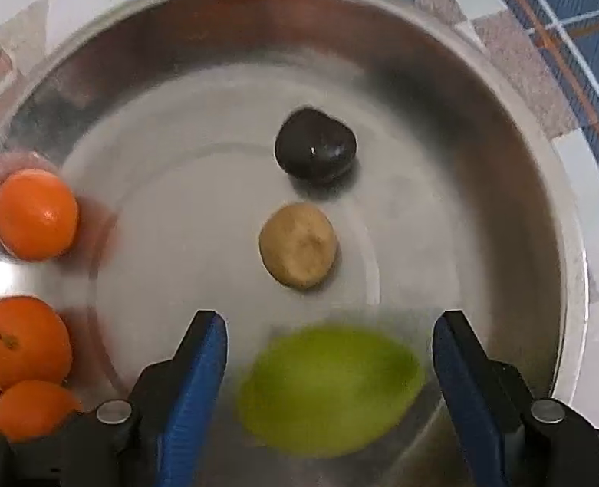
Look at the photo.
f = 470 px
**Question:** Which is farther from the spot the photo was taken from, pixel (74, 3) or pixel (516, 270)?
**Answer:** Pixel (74, 3).

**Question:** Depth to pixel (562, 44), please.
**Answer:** Approx. 16.3 centimeters.

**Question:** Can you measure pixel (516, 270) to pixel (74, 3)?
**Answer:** Approx. 25.6 centimeters.

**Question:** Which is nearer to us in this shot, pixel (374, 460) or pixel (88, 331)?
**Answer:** Pixel (374, 460).

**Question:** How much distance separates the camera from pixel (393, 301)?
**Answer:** Approx. 15.6 centimeters.

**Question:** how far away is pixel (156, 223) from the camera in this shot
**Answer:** Approx. 18.0 centimeters.

